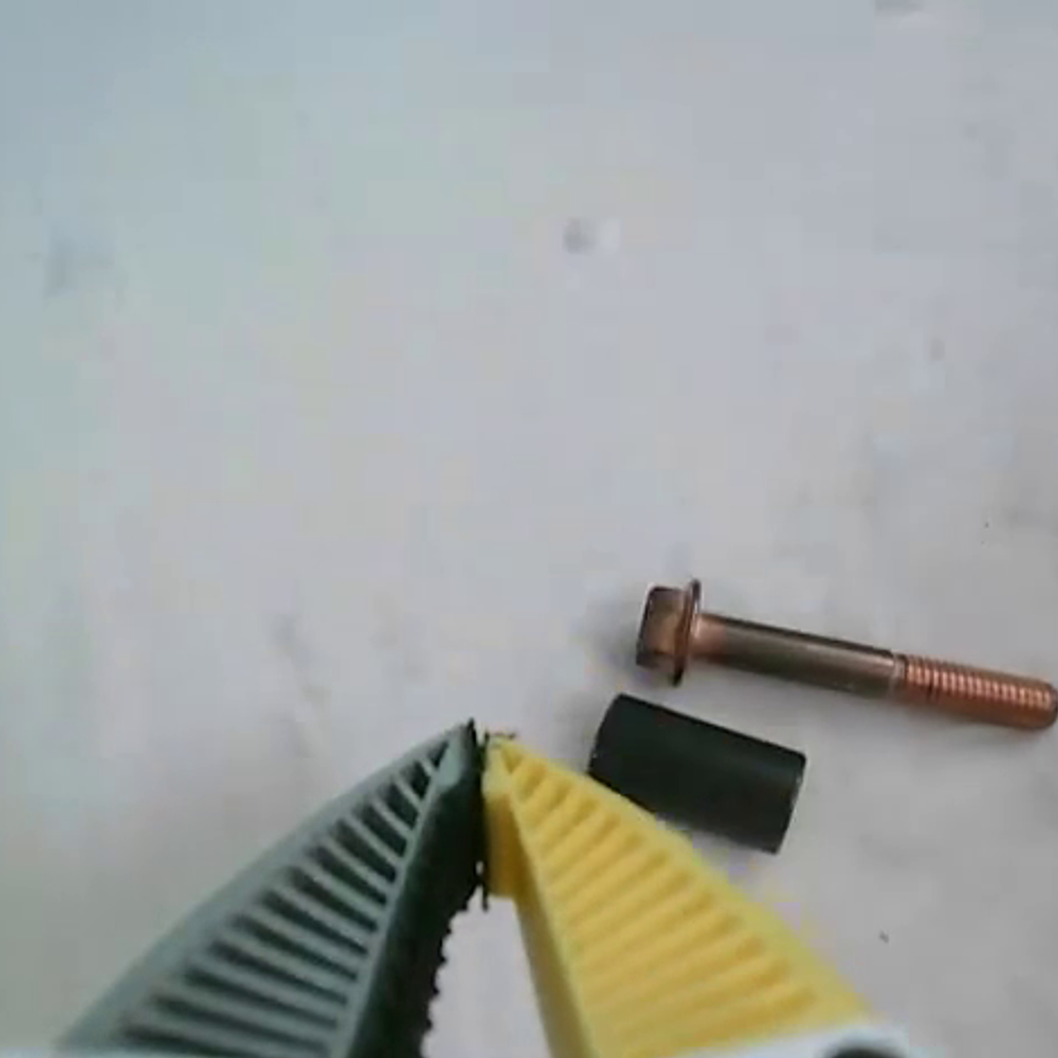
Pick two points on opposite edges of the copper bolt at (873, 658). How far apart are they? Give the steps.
Real size ≈ 7.2 cm
Edge pixels: (642, 625), (1053, 684)
Apparent size = √((1053 − 642)² + (684 − 625)²) = 415 px
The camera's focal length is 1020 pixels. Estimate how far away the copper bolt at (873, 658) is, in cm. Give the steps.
Distance from the camera = focal length × real size ÷ apparent size = 1020 × 7.2 ÷ 415 = 17.7 cm
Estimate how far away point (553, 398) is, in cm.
23.0
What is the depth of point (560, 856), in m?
0.103
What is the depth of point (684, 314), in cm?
23.9
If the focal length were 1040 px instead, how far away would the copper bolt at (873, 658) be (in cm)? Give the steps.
Distance from the camera = focal length × real size ÷ apparent size = 1040 × 7.2 ÷ 415 = 18.0 cm
